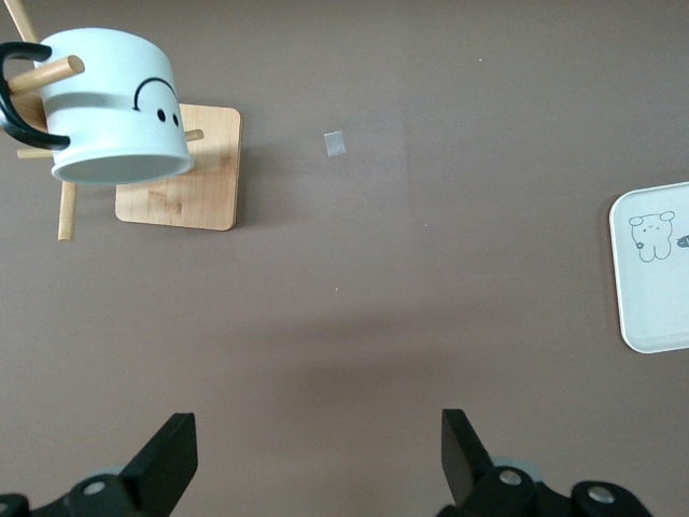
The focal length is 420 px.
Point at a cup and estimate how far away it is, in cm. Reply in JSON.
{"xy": [113, 119], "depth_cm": 26.3}
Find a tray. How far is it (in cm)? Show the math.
Location: (649, 218)
Opposite edges: (649, 189), (649, 352)
Size in the image = 352 − 189 = 163 px
Real size ≈ 21.9 cm
Distance from the camera = focal length × real size / size in the image = 420 × 21.9 / 163 = 56.4 cm
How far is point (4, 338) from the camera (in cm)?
58.5
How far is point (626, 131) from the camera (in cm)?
53.8
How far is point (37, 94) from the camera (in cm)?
25.3
